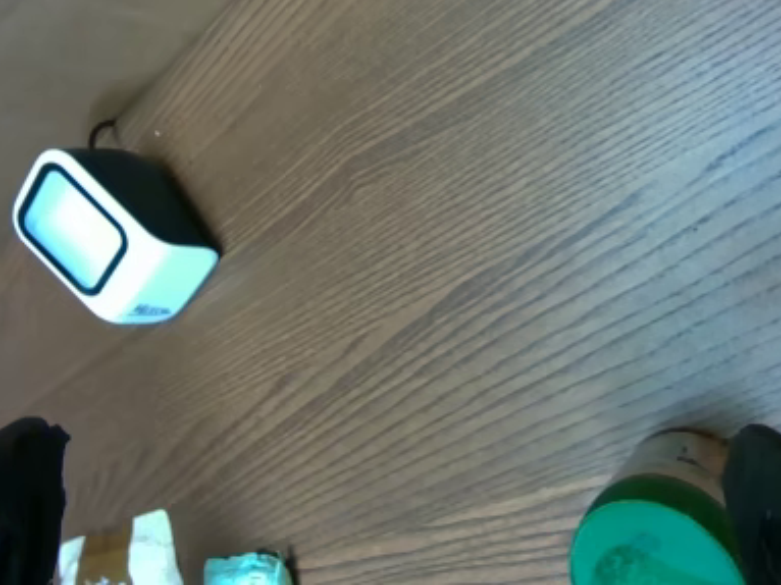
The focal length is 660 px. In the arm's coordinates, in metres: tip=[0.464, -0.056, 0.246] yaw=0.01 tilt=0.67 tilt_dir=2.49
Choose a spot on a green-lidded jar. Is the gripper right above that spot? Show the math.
Green-lidded jar: at (653, 537)
Where the gripper would land: (696, 273)
Offset right in the image ~ 0.000 m
Offset up in the image ~ -0.090 m
Image right, in the arm's axes = (cos(yaw), sin(yaw)) = (cos(0.01), sin(0.01)) = (1.000, 0.010)
Image up, in the arm's axes = (-sin(yaw), cos(yaw)) = (-0.010, 1.000)
Move = offset right * image right + offset up * image up = 0.000 * (1.000, 0.010) + (-0.090) * (-0.010, 1.000) = (0.001, -0.090) m
Goal = tip + move = (0.464, -0.056) + (0.001, -0.090) = (0.465, -0.146) m
Length of the move = sqrt(0.001**2 + (-0.090)**2) = 0.090 m
Lined up (within 0.02 m)? 0.090 >= 0.02, so no
